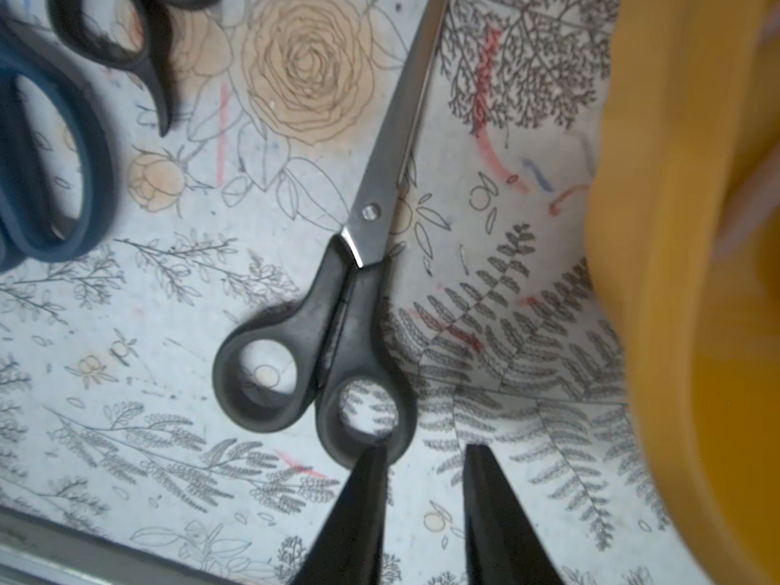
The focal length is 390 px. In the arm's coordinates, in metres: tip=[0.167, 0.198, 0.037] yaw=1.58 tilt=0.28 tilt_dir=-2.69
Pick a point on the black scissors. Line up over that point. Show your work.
Black scissors: pixel (327, 333)
Spot straight below the gripper: (437, 400)
Gap right in the picture ≈ -0.031 m
Gap up in the picture ≈ 0.022 m
Picture right, in the arm's axes = (cos(yaw), sin(yaw)) = (cos(1.58), sin(1.58)) = (-0.009, 1.000)
Picture up, in the arm's axes = (-sin(yaw), cos(yaw)) = (-1.000, -0.009)
Move = gap right · picture right + gap up · picture up = -0.031 · (-0.009, 1.000) + 0.022 · (-1.000, -0.009) = (-0.022, -0.031) m
Goal = tip + move = (0.167, 0.198) + (-0.022, -0.031) = (0.145, 0.167) m
Length of the move = √((-0.022)² + (-0.031)²) = 0.038 m
Lined up already (within 0.02 m)? 0.038 ≥ 0.02, so no
